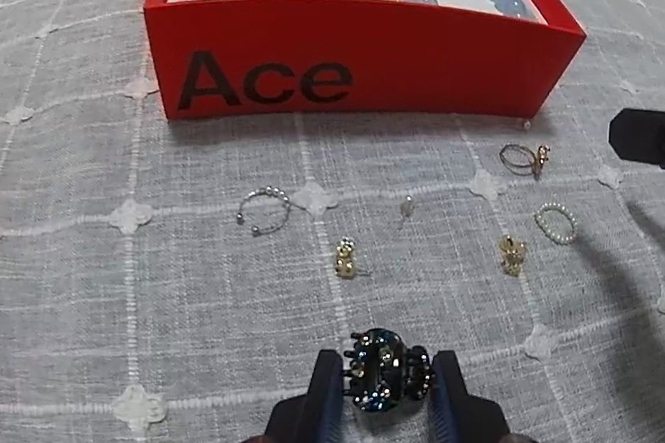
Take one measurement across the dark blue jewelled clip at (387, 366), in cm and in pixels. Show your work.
Real span ≈ 2.3 cm
Edge pixels: (387, 329), (387, 411)
Apparent span = 411 - 329 = 82 px
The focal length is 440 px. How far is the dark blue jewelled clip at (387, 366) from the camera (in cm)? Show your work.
Distance from the camera = focal length · real span / apparent span = 440 · 2.3 / 82 = 12.3 cm
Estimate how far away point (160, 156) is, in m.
0.156
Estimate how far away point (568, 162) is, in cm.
19.6
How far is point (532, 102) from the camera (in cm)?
19.6
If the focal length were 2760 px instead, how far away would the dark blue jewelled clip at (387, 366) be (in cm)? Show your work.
Distance from the camera = focal length · real span / apparent span = 2760 · 2.3 / 82 = 77.4 cm
